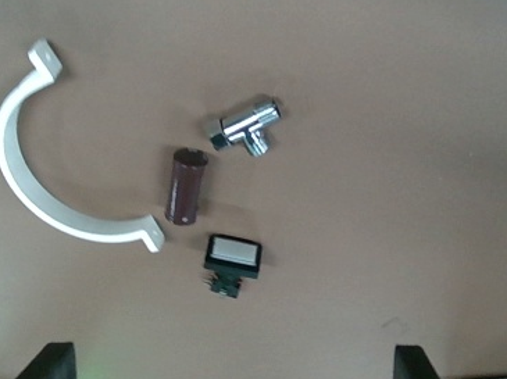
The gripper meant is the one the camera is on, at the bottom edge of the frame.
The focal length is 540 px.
Does the white arched handle appear on the left or right relative to the tool tip?

Left

Tell me the along-axis distance from the gripper's tips to the white arched handle. (Unit: m)

0.318 meters

